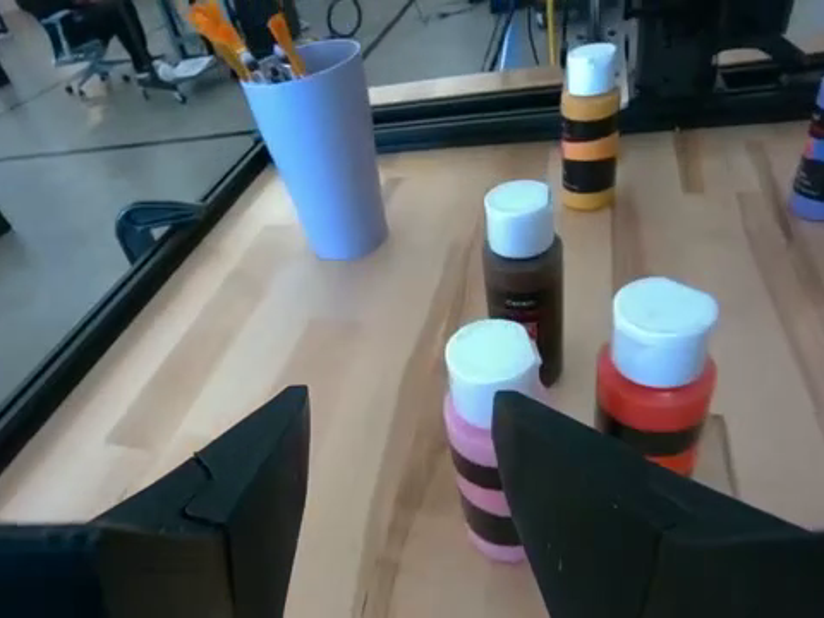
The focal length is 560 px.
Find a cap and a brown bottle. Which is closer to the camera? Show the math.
Cap: at (665, 311), depth ≈ 15.7 cm
Brown bottle: at (524, 249), depth ≈ 22.2 cm
Compare the depths: 15.7 < 22.2
Closer: cap
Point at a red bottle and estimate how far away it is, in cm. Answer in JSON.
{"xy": [658, 369], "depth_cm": 15.9}
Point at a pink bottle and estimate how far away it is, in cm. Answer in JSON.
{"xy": [493, 361], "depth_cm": 15.7}
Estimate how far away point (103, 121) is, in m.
3.89
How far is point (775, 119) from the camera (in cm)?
39.8
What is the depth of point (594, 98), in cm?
32.7
